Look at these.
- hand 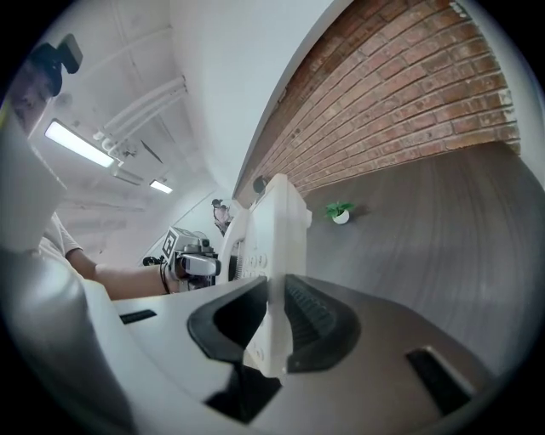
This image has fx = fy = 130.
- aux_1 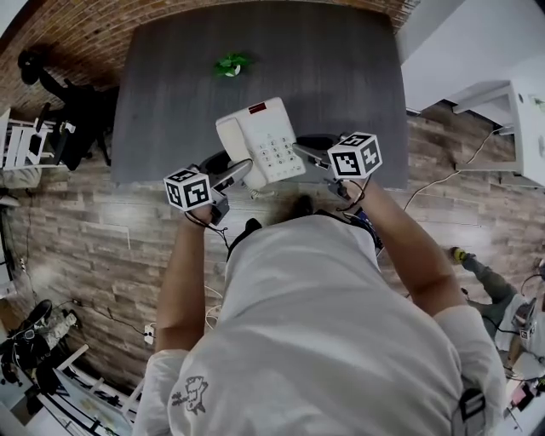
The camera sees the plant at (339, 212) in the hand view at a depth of 43.7 centimeters.
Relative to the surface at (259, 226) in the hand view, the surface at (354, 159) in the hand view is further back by 50.2 centimeters.
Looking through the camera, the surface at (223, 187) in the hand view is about 412.5 centimeters away.
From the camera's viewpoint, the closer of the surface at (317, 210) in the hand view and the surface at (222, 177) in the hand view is the surface at (317, 210) in the hand view.
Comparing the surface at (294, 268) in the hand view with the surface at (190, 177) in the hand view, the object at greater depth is the surface at (190, 177) in the hand view.
